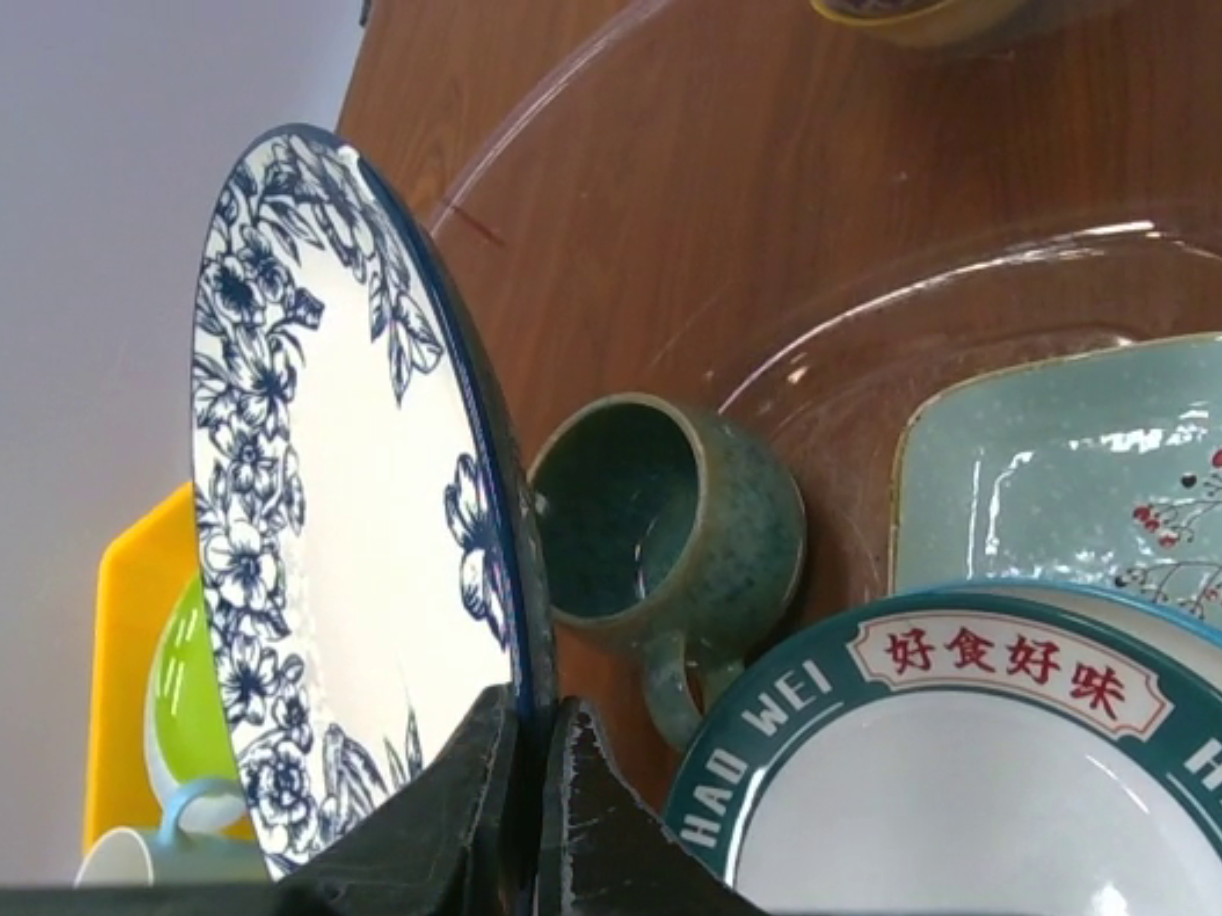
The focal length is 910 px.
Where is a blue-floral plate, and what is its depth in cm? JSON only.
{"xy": [372, 569], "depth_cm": 22.3}
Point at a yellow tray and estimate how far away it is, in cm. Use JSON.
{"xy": [149, 562], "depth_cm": 64.2}
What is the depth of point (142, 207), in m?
0.663
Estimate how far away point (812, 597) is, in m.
0.374
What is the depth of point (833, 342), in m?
0.400
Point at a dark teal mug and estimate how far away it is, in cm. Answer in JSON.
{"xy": [671, 511], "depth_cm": 40.6}
